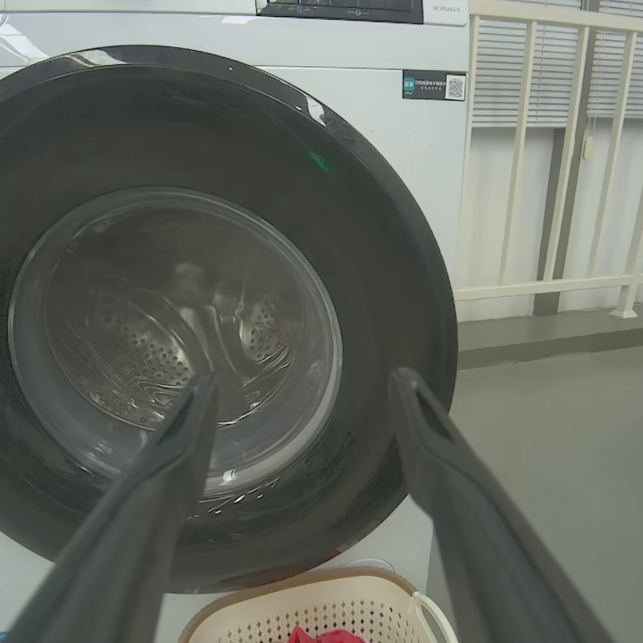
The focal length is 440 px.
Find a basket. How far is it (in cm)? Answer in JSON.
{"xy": [358, 599], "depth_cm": 53.9}
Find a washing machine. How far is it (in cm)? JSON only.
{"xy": [120, 190], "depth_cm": 35.4}
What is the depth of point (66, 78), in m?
0.287
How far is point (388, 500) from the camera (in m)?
0.416
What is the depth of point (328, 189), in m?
0.333
